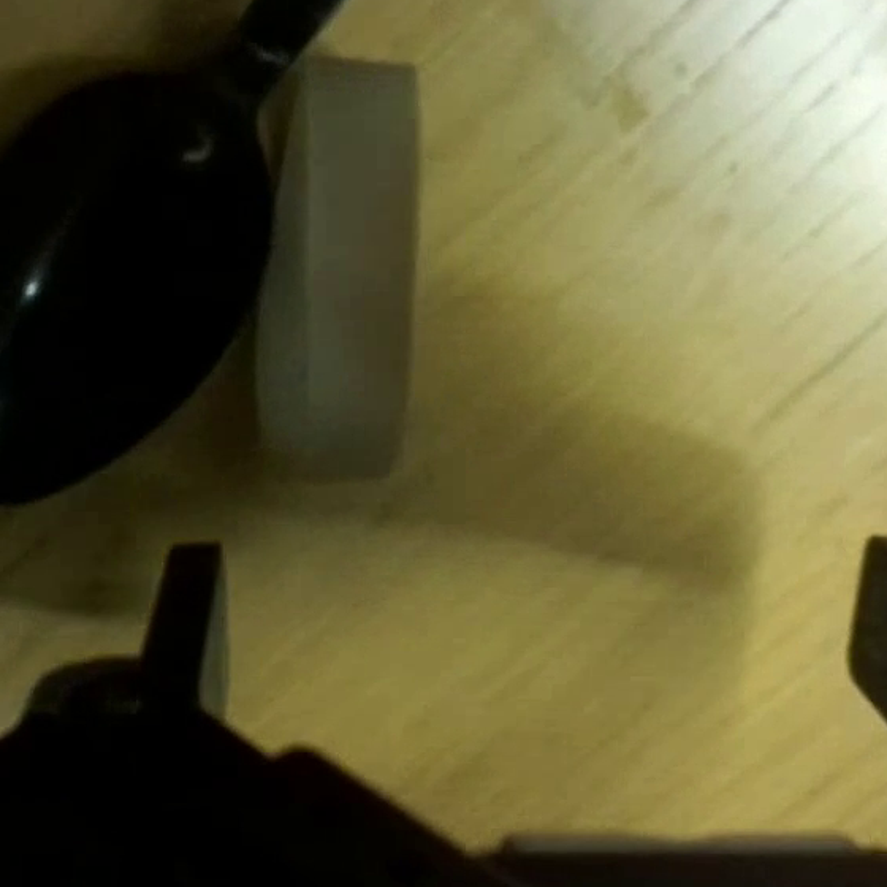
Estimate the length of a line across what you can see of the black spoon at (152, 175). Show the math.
Real size: about 3.0 cm
Edge pixels: (33, 120), (269, 229)
Size in pixels = sqrt((269 - 33)^2 + (229 - 120)^2) = 260 px
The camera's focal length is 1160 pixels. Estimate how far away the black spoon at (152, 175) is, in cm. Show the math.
Depth = focal length * real size / size in pixels = 1160 * 3.0 / 260 = 13.4 cm
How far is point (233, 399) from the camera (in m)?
0.162
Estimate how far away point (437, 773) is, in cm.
19.1
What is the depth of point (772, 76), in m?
0.152
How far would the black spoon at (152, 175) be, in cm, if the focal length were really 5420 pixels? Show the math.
Depth = focal length * real size / size in pixels = 5420 * 3.0 / 260 = 62.5 cm
